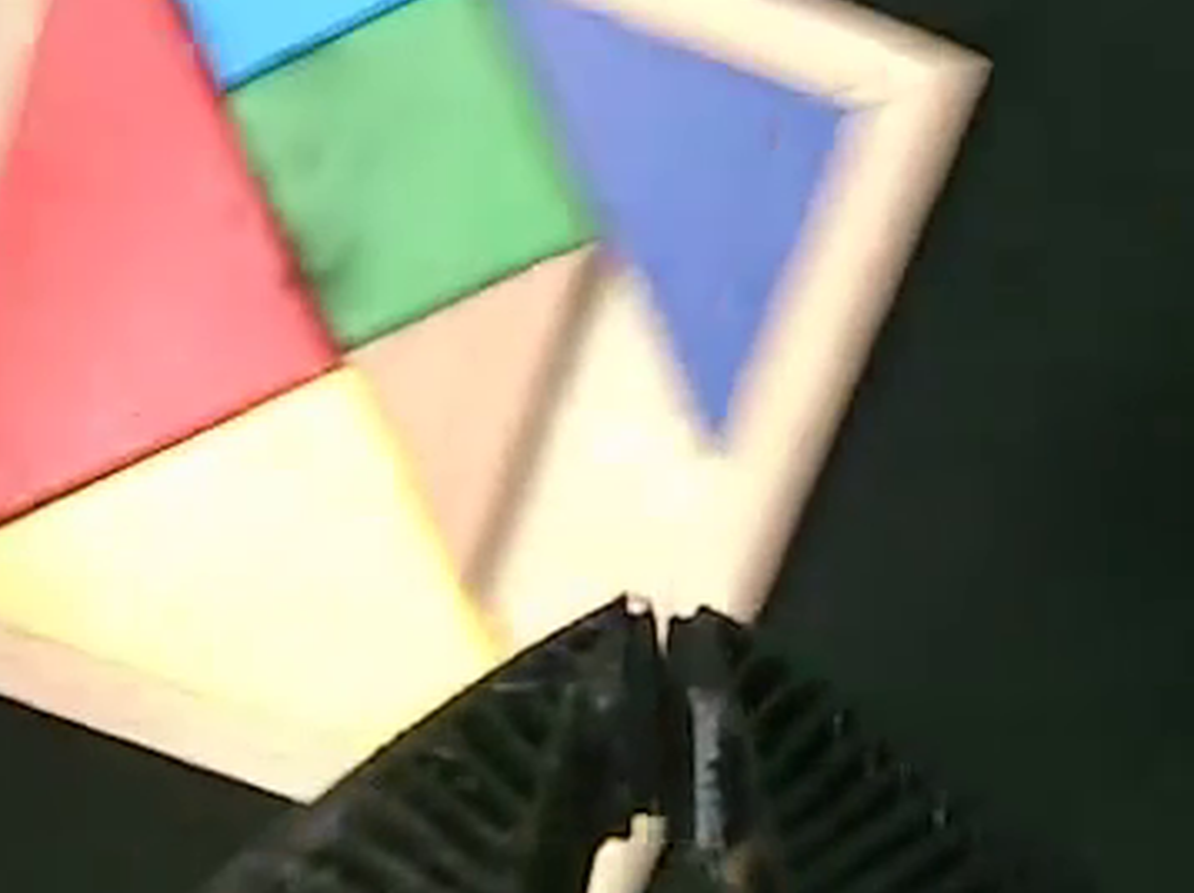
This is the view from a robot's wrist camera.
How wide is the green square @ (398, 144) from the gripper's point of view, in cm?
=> 3.7 centimetres wide.
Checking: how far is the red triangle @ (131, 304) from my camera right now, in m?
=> It's about 0.200 metres away.
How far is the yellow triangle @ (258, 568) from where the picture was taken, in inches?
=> I'd say 8.1 inches.
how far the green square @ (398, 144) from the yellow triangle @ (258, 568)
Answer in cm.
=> I get 6.0 centimetres.
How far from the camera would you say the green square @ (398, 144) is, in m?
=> Its depth is about 0.195 metres.
